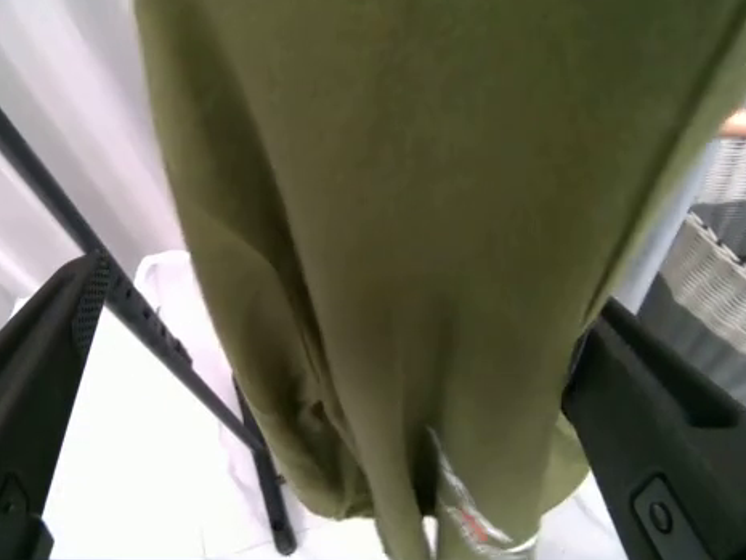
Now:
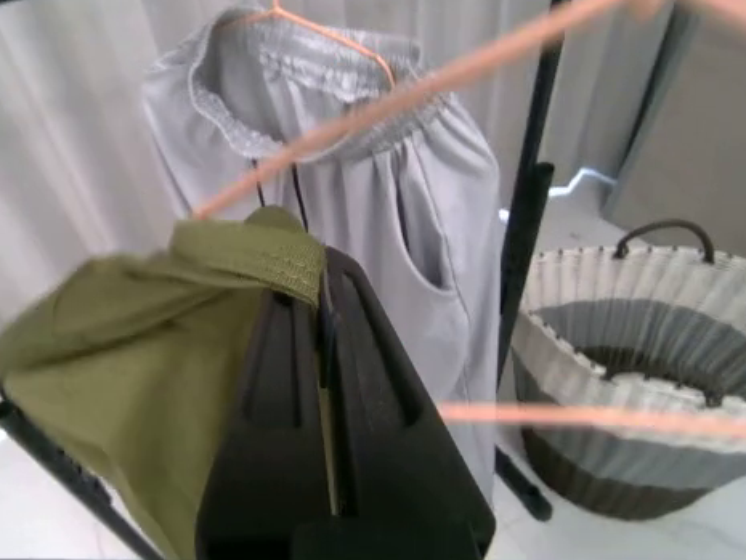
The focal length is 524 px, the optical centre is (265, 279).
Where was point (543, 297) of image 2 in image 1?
[703, 191]
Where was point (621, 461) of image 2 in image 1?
out of view
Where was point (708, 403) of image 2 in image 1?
out of view
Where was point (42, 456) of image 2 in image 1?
[128, 318]
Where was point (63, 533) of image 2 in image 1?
[142, 378]
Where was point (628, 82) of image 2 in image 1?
out of view
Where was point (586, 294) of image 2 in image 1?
out of view
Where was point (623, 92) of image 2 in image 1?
out of view
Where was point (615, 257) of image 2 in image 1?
out of view
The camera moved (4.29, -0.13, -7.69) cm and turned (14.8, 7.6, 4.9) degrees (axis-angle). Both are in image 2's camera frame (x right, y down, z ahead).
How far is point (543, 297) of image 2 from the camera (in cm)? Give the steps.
In image 1: (703, 191)
Lens distortion: small
Without the rotation = (703, 191) rotated by (-14.8, -7.6, -4.9) degrees = (588, 299)
Shift in x = 588 - 543 = 45 px
Pixels from centre = 588 - 265 = 323 px
Depth = (focal length · move right - pixels from centre · move ahead) / shift = (524 · 4.29 - 323 · (-7.69)) / 45 = (2247.96 - (-2483.87)) / 45 = 4731.83 / 45 = 105.2 cm
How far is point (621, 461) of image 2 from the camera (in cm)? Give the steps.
In image 1: out of view, so can't triangulate
Depth ≈ 90.3 cm
